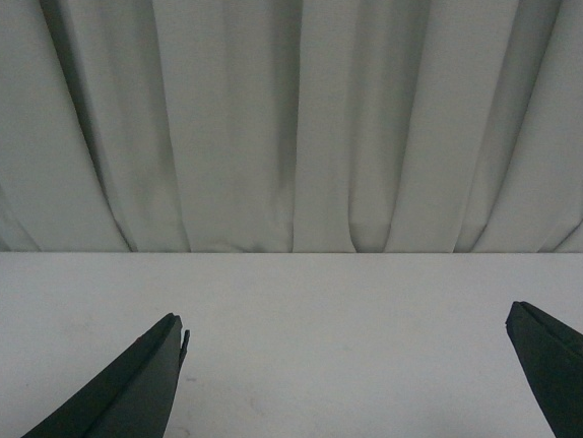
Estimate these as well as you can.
Estimate the real-world distance between the surface at column 28, row 269 and the surface at column 92, row 54. No need to be exact. Tell me briefly.
=> roughly 32 cm
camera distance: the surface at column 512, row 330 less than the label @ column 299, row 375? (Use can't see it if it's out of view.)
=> can't see it
distance from camera to the surface at column 273, row 123? No need to be exact. Tell me briefly.
=> Estimated at 45 cm.
Can you see the bare white table?
=> Yes
